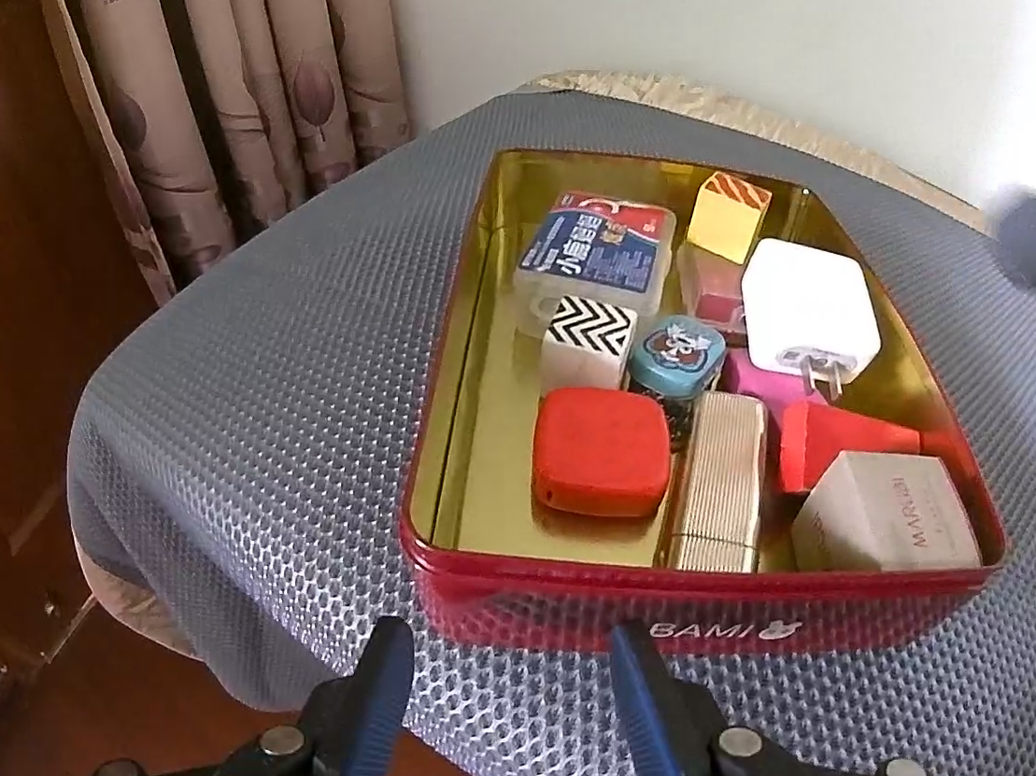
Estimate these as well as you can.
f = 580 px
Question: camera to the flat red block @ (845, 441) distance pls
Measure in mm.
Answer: 157 mm.

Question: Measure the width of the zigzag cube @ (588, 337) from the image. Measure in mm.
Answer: 29 mm.

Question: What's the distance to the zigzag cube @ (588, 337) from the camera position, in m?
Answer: 0.192 m.

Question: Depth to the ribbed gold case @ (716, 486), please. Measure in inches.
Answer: 6.5 in.

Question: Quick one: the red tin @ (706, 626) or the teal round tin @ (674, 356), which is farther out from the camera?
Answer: The teal round tin.

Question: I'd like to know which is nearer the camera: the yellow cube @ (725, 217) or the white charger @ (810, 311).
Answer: The white charger.

